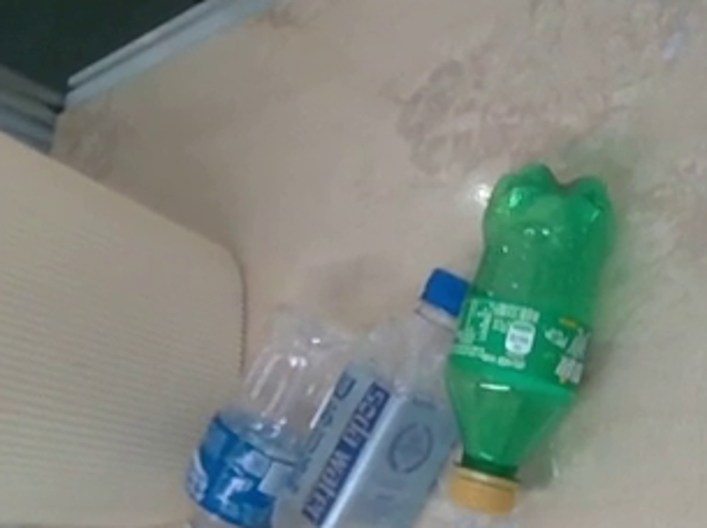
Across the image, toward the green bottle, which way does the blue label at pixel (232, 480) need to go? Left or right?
right

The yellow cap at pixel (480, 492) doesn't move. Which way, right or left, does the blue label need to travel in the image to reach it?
right

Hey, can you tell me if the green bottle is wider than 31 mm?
yes

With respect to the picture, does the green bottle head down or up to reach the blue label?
down

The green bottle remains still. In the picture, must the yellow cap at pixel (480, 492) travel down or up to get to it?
up

